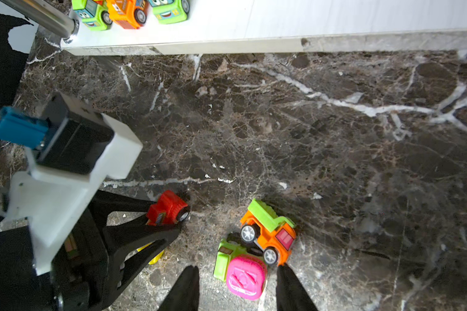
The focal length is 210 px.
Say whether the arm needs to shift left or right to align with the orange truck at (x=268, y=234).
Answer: Right.
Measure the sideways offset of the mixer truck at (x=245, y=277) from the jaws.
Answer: Right: 0.8 cm.
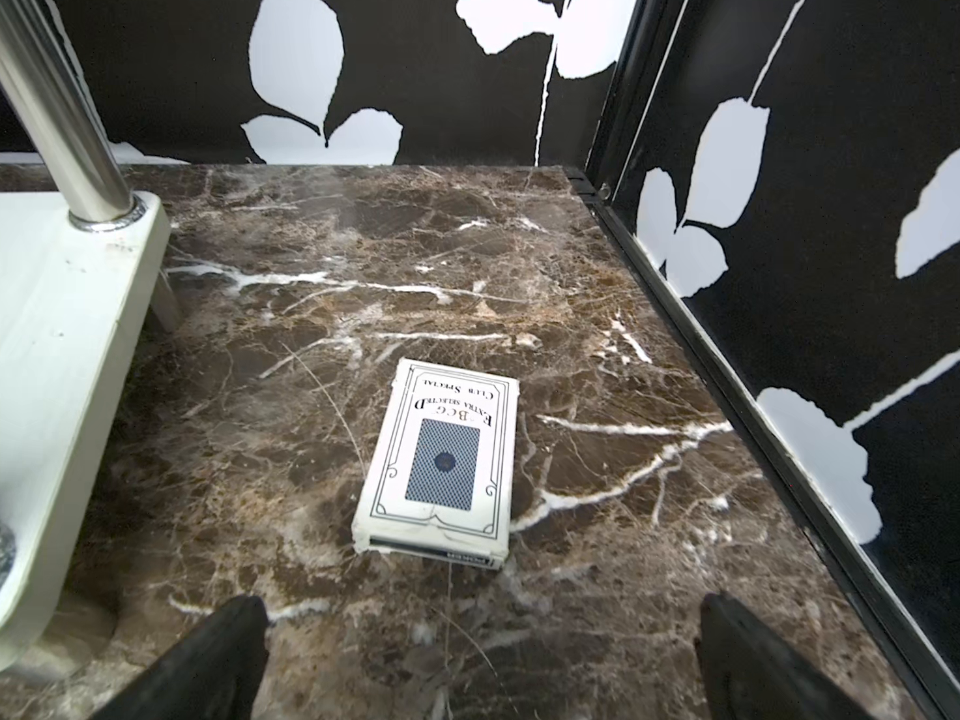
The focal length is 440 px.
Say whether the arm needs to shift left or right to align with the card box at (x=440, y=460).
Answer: Left.
